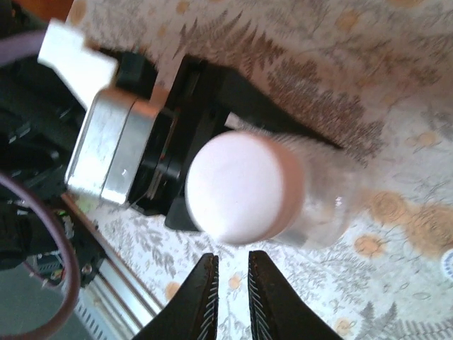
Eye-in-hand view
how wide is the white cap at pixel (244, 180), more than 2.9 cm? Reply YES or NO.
YES
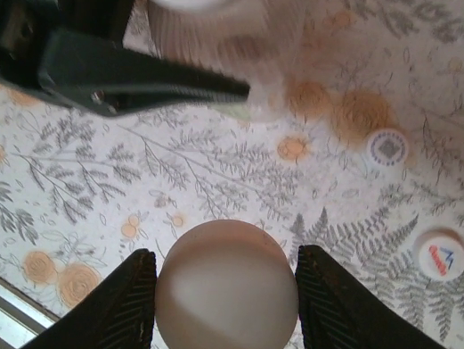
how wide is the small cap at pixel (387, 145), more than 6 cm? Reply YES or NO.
NO
